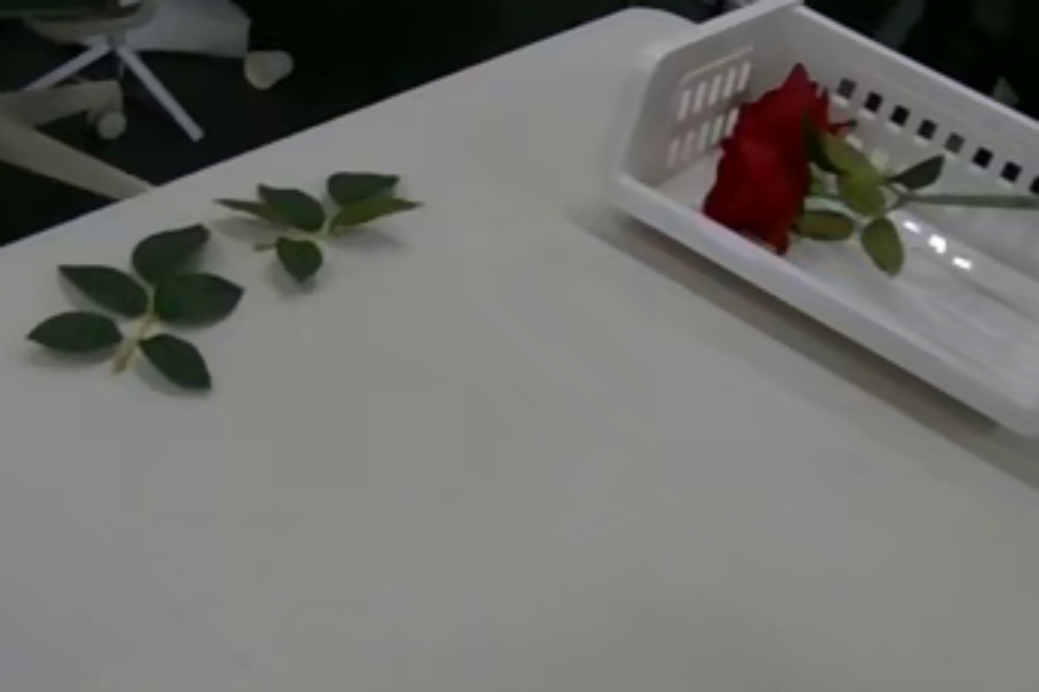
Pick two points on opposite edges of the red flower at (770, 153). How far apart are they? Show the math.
Real span ≈ 6.3 cm
Edge pixels: (726, 139), (809, 167)
Span in the image = √((809 − 726)² + (167 − 139)²) = 88 px
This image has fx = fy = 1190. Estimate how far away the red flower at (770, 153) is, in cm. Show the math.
Depth = focal length × real span / span in the image = 1190 × 6.3 / 88 = 85.2 cm
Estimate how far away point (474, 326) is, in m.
0.72
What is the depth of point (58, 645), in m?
0.48
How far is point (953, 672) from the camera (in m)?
0.60
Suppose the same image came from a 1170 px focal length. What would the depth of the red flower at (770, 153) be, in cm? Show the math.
Depth = focal length × real span / span in the image = 1170 × 6.3 / 88 = 83.8 cm
